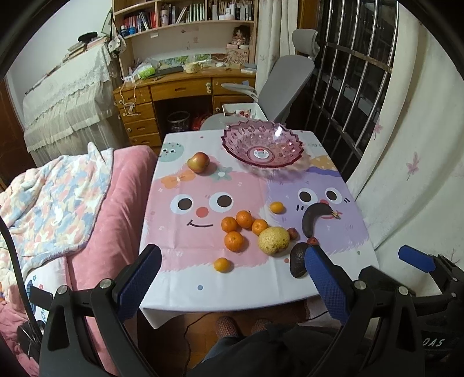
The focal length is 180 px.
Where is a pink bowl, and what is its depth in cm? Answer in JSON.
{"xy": [258, 143], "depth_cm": 66.5}
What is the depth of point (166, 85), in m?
1.119
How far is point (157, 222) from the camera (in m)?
0.465
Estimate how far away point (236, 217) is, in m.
0.444
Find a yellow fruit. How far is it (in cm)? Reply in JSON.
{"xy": [274, 238], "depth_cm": 37.3}
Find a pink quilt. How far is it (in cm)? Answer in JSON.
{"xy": [112, 248], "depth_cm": 55.0}
